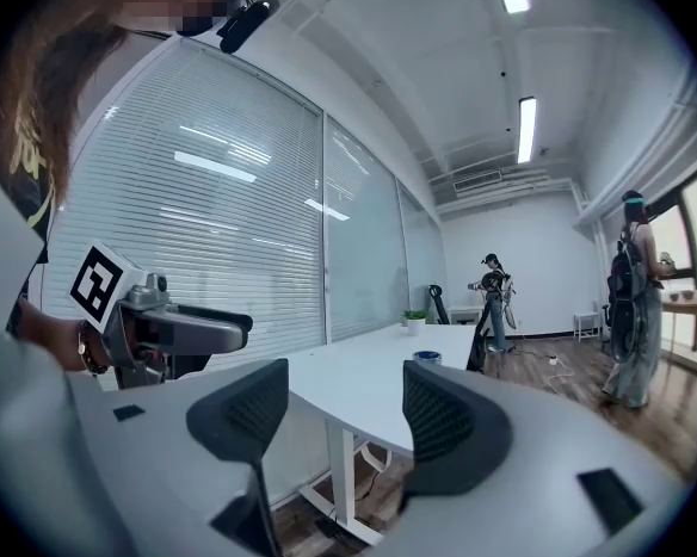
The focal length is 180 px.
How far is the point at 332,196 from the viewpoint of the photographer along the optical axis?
1.014m

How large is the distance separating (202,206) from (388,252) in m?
1.305

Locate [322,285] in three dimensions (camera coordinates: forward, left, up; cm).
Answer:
(88.8, 12.8, -3.6)

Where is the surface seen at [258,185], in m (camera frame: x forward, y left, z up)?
(0.679, 0.392, 0.406)

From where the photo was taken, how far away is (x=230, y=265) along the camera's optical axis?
1.909 feet

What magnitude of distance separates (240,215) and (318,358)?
632mm

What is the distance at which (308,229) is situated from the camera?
867 millimetres

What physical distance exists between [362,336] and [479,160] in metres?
3.799

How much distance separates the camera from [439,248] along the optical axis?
317.3 centimetres

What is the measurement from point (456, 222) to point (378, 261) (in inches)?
123.56

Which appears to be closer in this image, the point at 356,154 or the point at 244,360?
the point at 244,360

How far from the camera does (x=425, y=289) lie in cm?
221.2

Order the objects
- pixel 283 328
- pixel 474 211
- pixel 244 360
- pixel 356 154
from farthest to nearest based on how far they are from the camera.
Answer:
pixel 474 211 → pixel 356 154 → pixel 283 328 → pixel 244 360

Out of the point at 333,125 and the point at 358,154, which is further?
the point at 358,154

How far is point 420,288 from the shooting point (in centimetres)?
204.7

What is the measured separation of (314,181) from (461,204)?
3378mm

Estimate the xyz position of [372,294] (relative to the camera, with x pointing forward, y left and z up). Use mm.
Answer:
(1232, -169, -107)

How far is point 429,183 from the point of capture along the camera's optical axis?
3.284 m

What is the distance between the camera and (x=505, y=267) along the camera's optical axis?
2.779m

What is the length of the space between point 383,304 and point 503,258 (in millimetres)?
3113

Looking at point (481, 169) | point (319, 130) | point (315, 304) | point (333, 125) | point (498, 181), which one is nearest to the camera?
point (315, 304)

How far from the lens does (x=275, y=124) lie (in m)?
0.750

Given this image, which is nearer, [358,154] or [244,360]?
[244,360]
